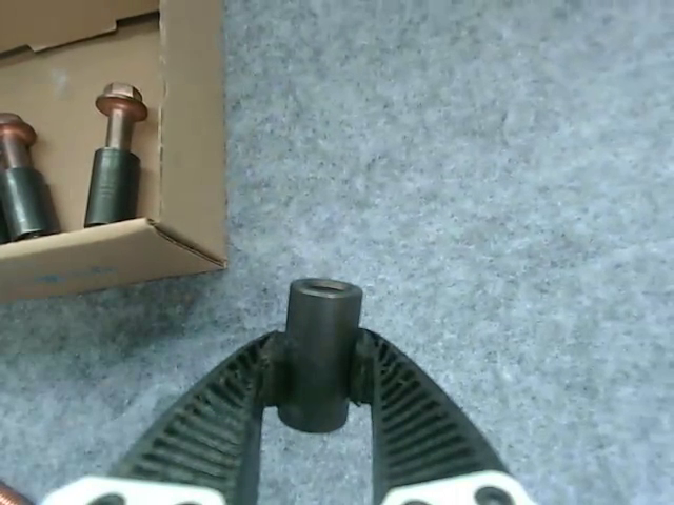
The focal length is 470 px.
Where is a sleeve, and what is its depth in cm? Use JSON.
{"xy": [321, 315], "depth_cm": 11.4}
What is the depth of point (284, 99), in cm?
21.0
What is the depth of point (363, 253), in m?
0.183
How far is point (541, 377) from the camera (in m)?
0.159
